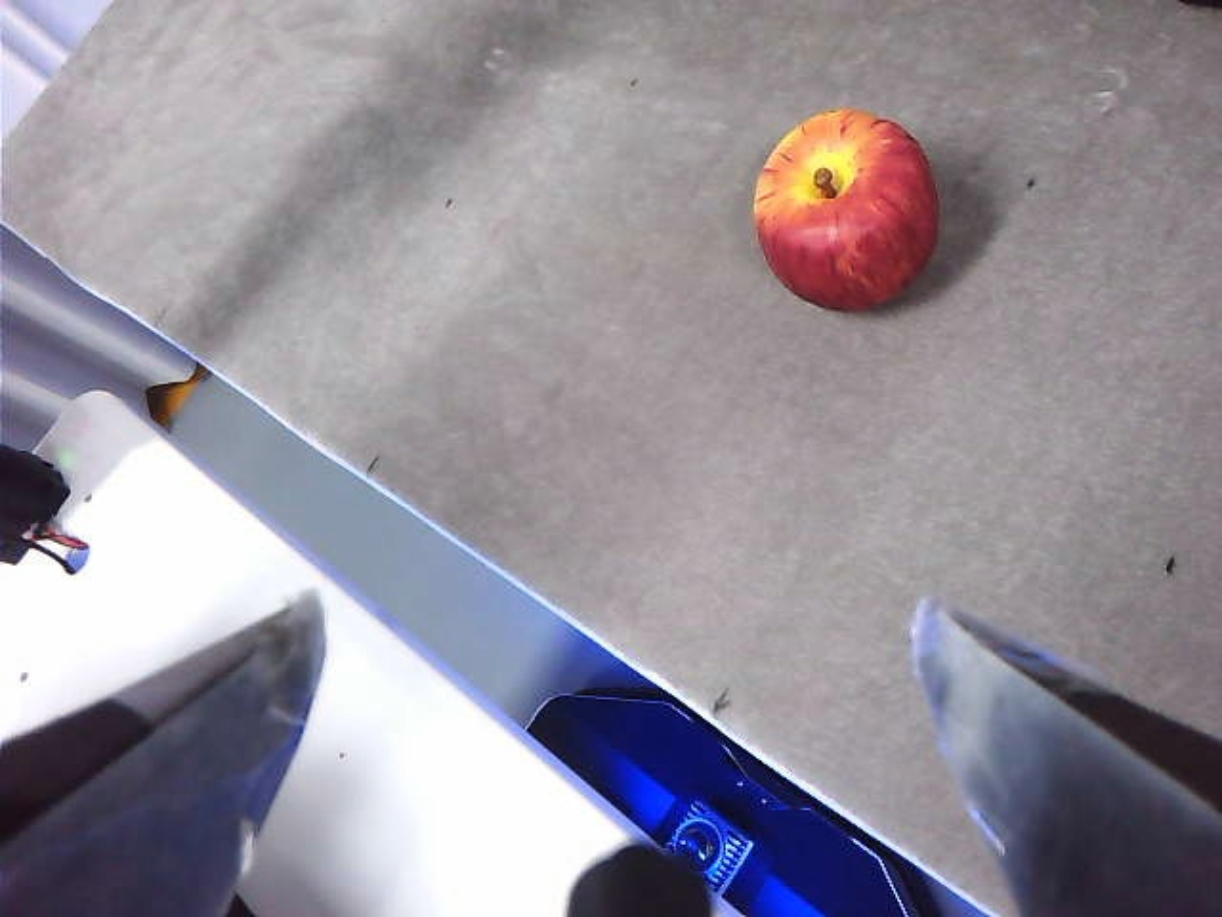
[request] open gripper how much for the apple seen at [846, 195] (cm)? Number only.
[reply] 6.8
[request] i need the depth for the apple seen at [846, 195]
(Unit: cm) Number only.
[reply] 32.2
